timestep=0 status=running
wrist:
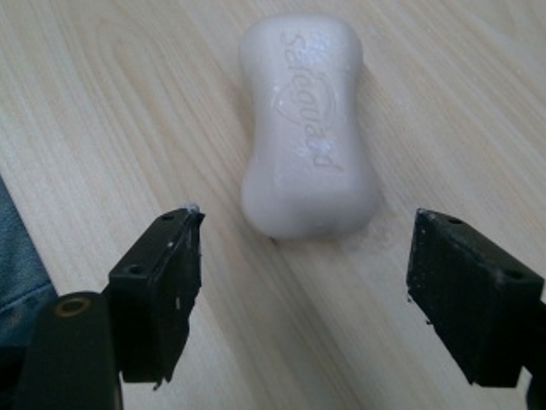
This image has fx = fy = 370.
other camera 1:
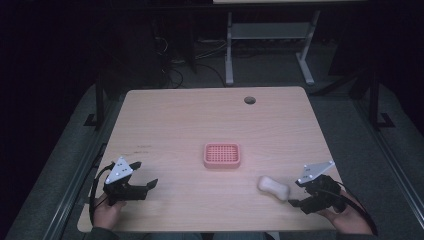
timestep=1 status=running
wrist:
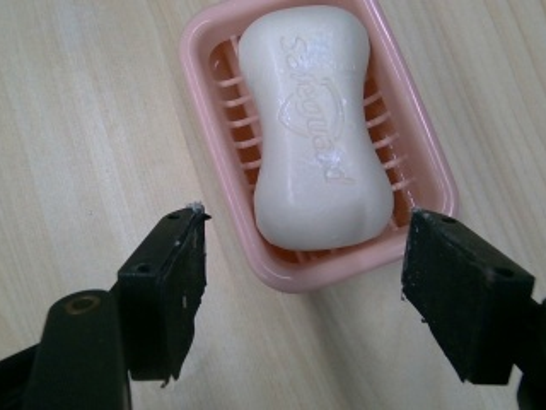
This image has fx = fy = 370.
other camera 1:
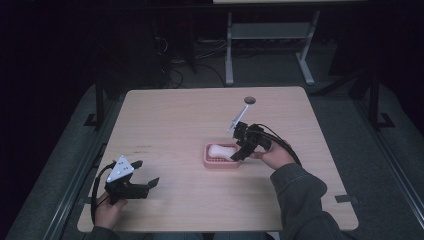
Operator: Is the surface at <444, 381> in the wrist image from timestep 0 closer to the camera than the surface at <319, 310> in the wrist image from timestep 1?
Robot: yes
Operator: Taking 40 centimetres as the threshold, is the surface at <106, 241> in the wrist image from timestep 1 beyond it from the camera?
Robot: no
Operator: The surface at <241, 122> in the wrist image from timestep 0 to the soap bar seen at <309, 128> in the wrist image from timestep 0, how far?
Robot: approximately 4.4 centimetres
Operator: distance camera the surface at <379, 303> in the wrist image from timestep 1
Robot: approximately 16.8 centimetres
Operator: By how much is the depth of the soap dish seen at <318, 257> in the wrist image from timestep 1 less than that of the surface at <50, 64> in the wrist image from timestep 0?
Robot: 2.9 centimetres
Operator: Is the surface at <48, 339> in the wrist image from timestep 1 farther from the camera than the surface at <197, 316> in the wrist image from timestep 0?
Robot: no
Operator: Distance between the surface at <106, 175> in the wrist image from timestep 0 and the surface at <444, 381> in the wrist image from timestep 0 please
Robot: approximately 16.3 centimetres
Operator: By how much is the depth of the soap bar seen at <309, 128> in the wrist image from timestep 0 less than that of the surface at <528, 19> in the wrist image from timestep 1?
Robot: 4.6 centimetres
